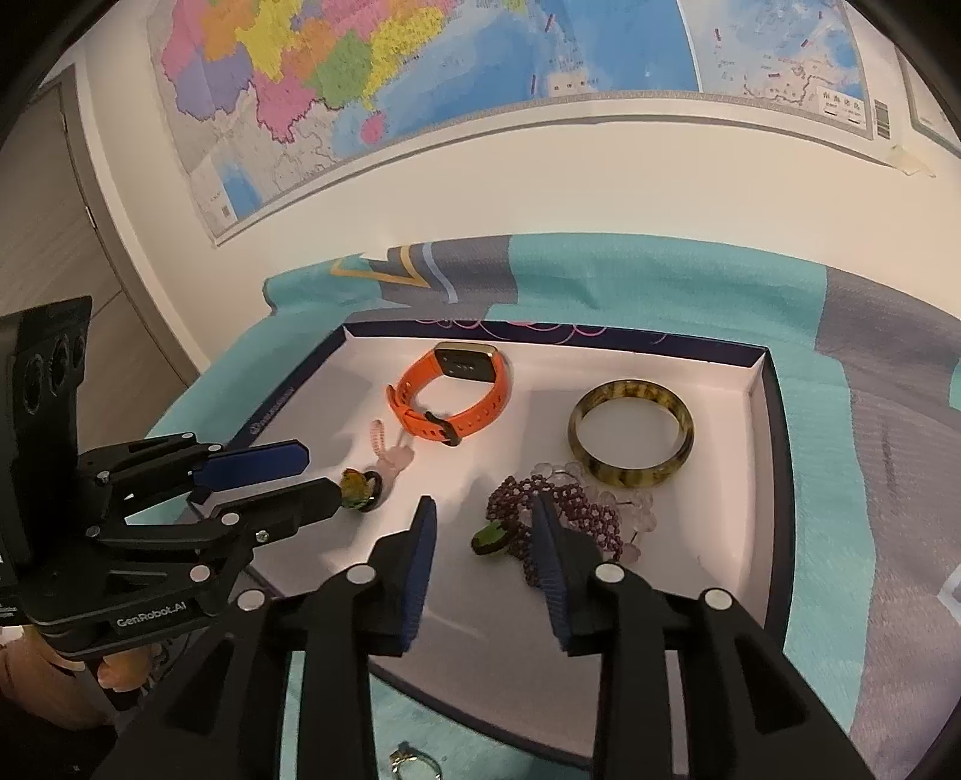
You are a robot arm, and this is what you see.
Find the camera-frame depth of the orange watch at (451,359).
222 mm
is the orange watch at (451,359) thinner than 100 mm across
yes
